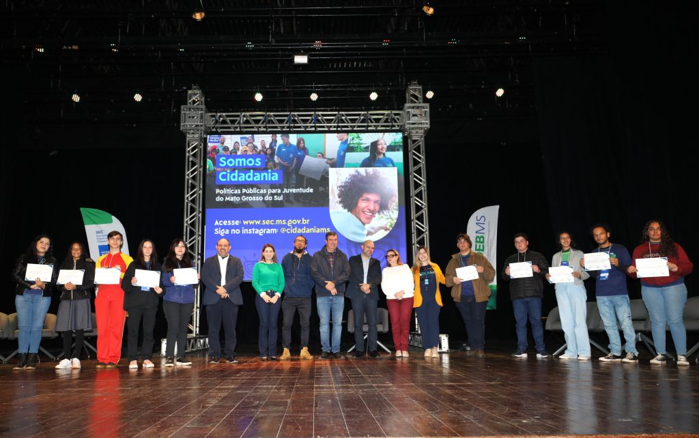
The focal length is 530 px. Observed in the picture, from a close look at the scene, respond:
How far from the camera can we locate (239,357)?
259 inches

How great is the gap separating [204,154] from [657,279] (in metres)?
6.47

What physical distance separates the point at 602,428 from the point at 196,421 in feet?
5.65

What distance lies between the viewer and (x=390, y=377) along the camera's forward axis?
3973 mm

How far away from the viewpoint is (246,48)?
7.45 metres

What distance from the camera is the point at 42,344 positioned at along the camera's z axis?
8867 mm

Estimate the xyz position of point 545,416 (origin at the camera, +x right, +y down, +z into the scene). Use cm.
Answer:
(87, 88, 236)

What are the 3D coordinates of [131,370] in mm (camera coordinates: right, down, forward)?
(-2037, 1413, 4934)

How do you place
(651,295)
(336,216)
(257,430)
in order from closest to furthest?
1. (257,430)
2. (651,295)
3. (336,216)

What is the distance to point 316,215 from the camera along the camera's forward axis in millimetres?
7699

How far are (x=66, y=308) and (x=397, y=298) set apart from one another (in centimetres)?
342

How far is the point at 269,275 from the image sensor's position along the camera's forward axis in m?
5.90

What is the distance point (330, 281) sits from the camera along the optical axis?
237 inches

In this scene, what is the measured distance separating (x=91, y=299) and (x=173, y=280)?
16.7 ft

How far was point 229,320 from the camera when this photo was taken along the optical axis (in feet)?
18.9

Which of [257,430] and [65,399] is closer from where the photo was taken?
[257,430]

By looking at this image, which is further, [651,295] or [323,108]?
[323,108]

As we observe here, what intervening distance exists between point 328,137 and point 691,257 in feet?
16.2

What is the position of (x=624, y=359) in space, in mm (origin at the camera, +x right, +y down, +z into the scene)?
(2601, 1335, 5000)

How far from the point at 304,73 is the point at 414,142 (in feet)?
6.68

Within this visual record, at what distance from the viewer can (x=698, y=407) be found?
2.53m

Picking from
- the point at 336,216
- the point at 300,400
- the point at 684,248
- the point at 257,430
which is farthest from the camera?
the point at 336,216

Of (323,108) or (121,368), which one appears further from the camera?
(323,108)
